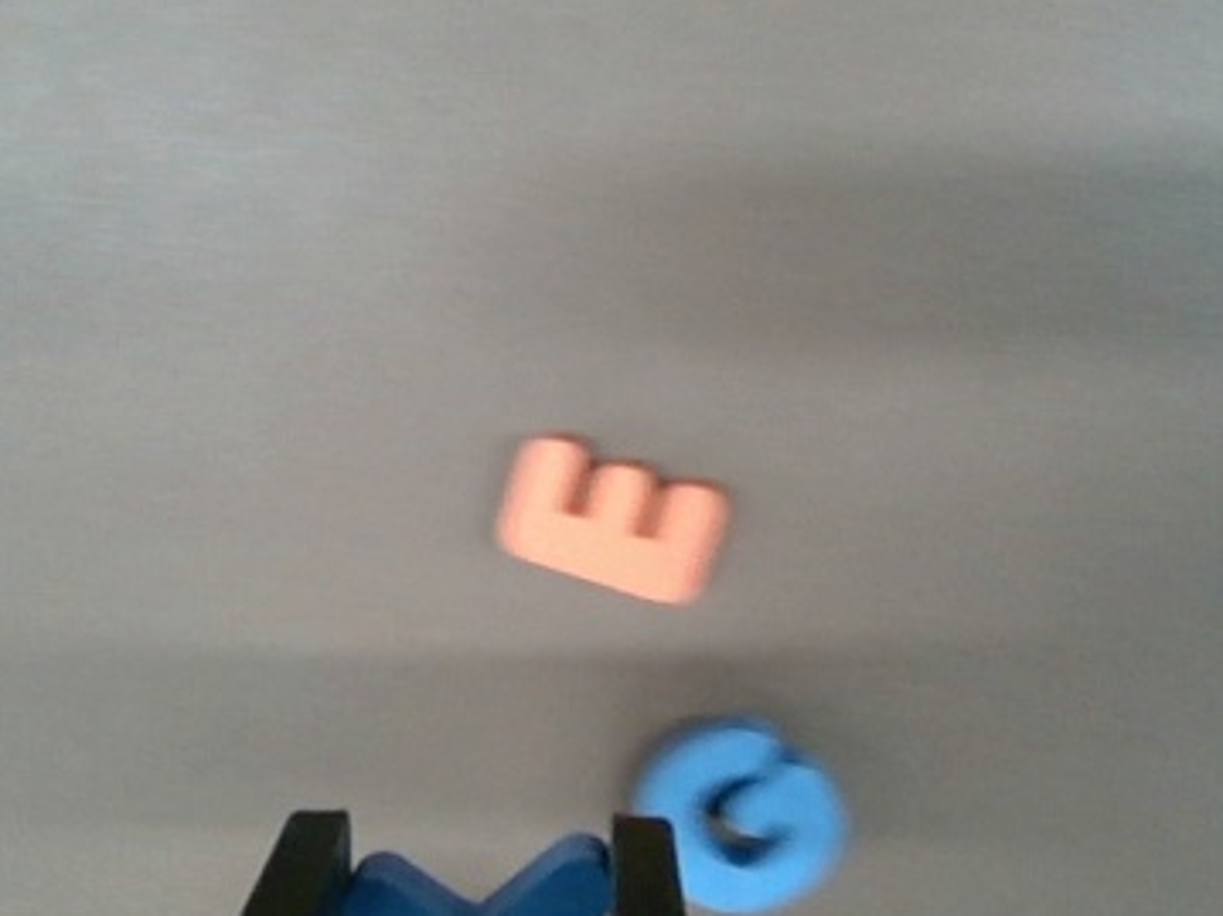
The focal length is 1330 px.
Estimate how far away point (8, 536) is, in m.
0.227
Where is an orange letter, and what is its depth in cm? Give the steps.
Pixel: (635, 536)
Endpoints: (510, 488), (714, 555)
Size in the image = sqrt((714 - 510)^2 + (555 - 488)^2) = 215 px
True size ≈ 3.5 cm
Depth = focal length * true size / size in the image = 1330 * 3.5 / 215 = 21.7 cm
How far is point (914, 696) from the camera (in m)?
0.224
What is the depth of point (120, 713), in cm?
23.1
